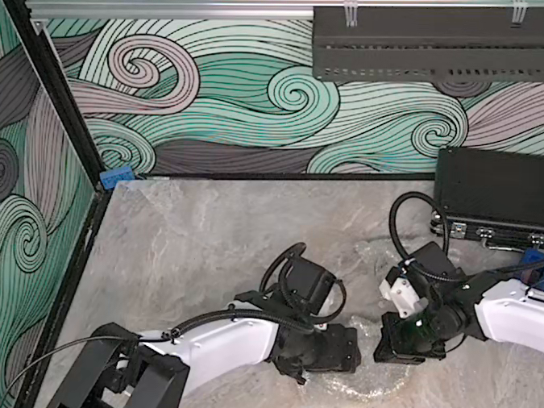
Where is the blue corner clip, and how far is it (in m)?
(110, 178), 1.245 m
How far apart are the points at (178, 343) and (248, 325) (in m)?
0.104
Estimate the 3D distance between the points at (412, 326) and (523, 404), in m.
0.248
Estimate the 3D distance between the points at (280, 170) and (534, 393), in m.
0.680
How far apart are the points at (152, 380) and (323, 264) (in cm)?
62.2
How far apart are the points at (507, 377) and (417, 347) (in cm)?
21.4
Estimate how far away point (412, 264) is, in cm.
76.9
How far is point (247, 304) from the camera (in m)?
0.681
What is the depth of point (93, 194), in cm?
127.0
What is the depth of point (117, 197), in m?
1.211
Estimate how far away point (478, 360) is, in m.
0.974
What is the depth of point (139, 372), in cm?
52.0
